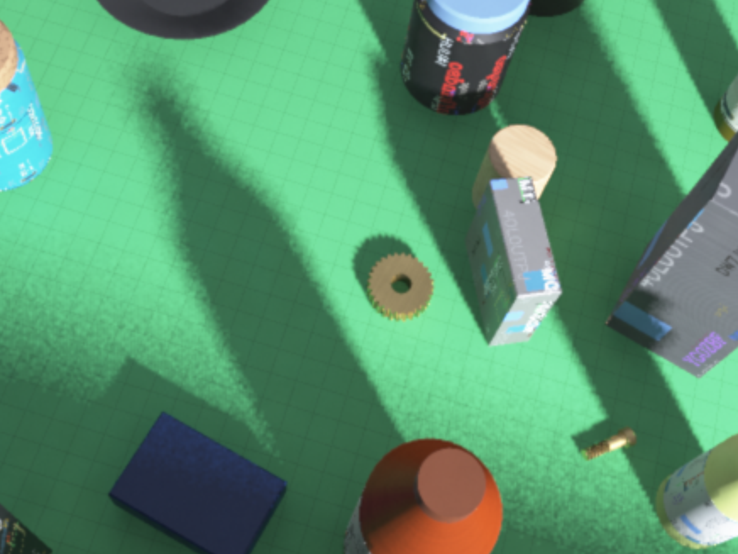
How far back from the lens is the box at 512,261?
63.1 cm
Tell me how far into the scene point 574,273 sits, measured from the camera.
73.0 cm
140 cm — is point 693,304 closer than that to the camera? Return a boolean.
true
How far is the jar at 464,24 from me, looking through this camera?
66.9 cm
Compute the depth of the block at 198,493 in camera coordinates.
62.1 cm
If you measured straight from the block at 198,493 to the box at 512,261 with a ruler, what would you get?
22.2 cm
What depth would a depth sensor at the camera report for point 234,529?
61.5 cm
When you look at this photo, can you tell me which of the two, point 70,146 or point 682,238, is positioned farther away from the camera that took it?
point 70,146
